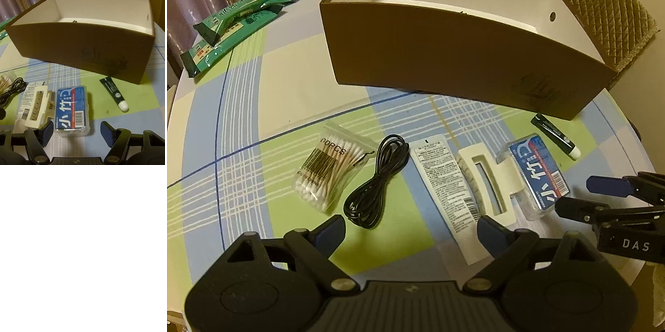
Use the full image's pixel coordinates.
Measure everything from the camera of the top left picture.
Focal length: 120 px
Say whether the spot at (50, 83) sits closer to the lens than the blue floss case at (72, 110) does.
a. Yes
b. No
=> b.
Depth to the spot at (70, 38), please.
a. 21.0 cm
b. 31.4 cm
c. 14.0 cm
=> a.
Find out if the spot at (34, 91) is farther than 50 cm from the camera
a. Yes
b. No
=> b.
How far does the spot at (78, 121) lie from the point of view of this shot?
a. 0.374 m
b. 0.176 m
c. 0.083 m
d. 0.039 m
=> b.
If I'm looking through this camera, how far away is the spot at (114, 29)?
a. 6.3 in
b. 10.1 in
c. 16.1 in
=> a.
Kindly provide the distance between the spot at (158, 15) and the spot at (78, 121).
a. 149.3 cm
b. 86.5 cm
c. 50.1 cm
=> b.
